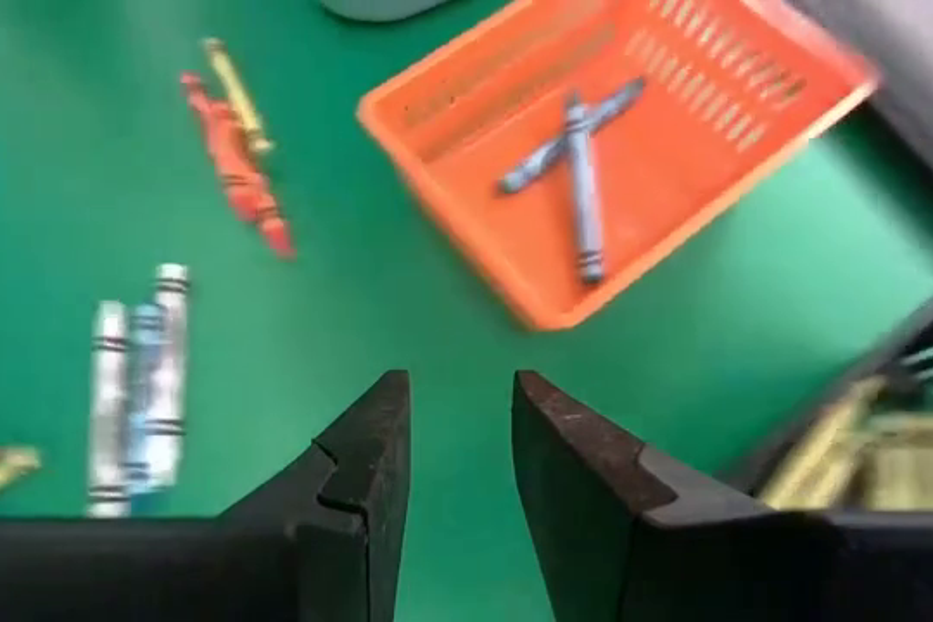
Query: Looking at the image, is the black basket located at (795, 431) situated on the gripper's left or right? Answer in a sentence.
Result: Relative to my fingers, the black basket located at (795, 431) is on my right.
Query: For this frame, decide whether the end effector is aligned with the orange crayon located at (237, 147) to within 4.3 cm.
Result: No.
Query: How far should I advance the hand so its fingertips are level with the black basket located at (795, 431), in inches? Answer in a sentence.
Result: The remaining forward travel before the fingers are even with the black basket located at (795, 431) is 1.9 in.
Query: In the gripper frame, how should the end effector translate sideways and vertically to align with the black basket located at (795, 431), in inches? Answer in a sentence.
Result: To center the black basket located at (795, 431) on the tool axis, the gripper moves 4.0 in right and 1.5 in down.
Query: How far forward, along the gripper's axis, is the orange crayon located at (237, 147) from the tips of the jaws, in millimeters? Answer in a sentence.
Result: The forward offset of the orange crayon located at (237, 147) from the gripper's fingertips along the gripper's axis is 178 mm.
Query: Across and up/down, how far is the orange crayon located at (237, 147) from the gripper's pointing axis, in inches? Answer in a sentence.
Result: The alignment correction needed for the orange crayon located at (237, 147) in the gripper's own frame is 3.8 in left and 1.3 in up.
